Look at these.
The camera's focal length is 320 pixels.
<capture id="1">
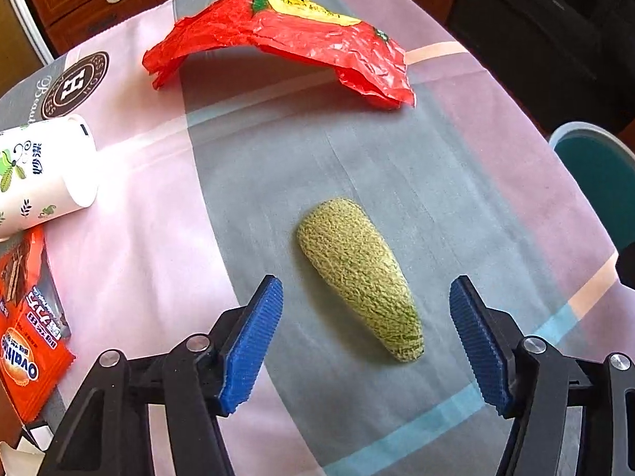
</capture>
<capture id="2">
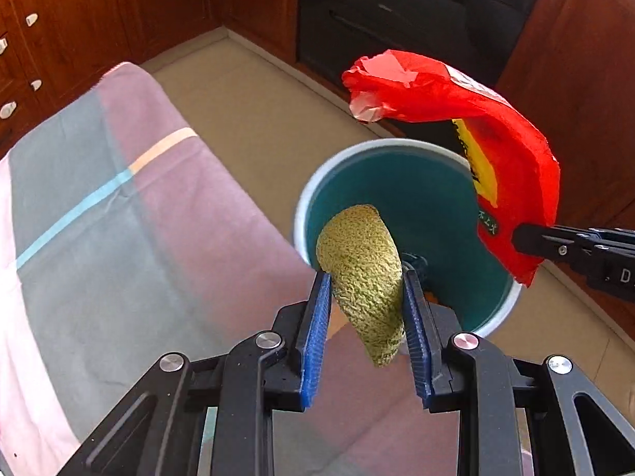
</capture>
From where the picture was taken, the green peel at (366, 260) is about 5 inches away.
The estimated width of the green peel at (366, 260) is 1 inch.
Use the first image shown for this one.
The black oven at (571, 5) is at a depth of 19 inches.
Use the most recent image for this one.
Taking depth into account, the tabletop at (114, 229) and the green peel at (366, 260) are 8 inches apart.
